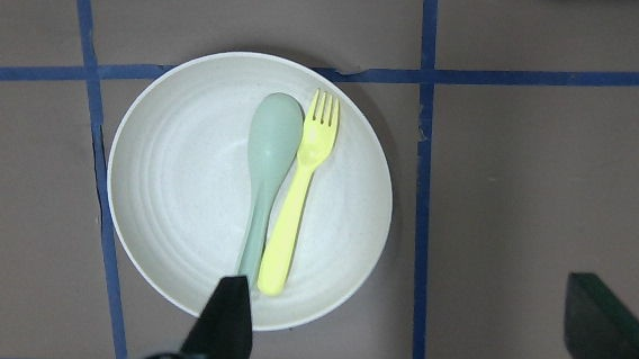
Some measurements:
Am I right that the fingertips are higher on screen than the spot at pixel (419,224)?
no

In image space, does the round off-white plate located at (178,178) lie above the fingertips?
yes

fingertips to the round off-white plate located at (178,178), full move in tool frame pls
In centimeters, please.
left by 15.6 cm, down by 2.2 cm and forward by 22.3 cm

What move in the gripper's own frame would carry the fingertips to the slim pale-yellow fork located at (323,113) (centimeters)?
left by 4.8 cm, up by 2.7 cm and forward by 21.6 cm

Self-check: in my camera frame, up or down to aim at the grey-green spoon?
up

